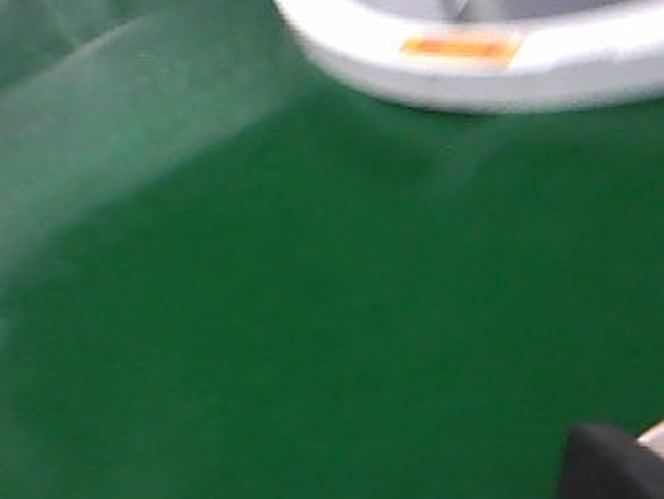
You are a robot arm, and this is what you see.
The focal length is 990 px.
Tell me how far into the scene the belt at pixel (220, 273) sits, measured from the camera. Use a full sentence.
Answer:
The belt at pixel (220, 273) lies at roughly 63.8cm from the camera.
Tell me how far into the scene the surface at (13, 463) sits, measured from the camera. Use a full sentence.
Answer:
The surface at (13, 463) lies at roughly 59.5cm from the camera.
Tell me how far into the scene the surface at (624, 457) sits, measured from the camera. Use a full sentence.
Answer:
The surface at (624, 457) lies at roughly 11.0cm from the camera.
Tell me how far into the scene the surface at (132, 154) sits, measured from the camera. Use a full sentence.
Answer:
The surface at (132, 154) lies at roughly 78.0cm from the camera.
Tell me how far into the scene the surface at (216, 87) sits, measured from the camera. Use a full sentence.
Answer:
The surface at (216, 87) lies at roughly 79.6cm from the camera.
Tell me how far into the scene the surface at (7, 29) sits, measured from the camera. Use a full sentence.
Answer:
The surface at (7, 29) lies at roughly 105.3cm from the camera.
what depth is the surface at (249, 87) at
Use a full sentence.
Answer:
From where the picture was taken, the surface at (249, 87) is about 77.5cm away.
Compute the depth of the surface at (227, 229) in camera coordinates. Use a full sentence.
Answer:
From where the picture was taken, the surface at (227, 229) is about 66.6cm away.
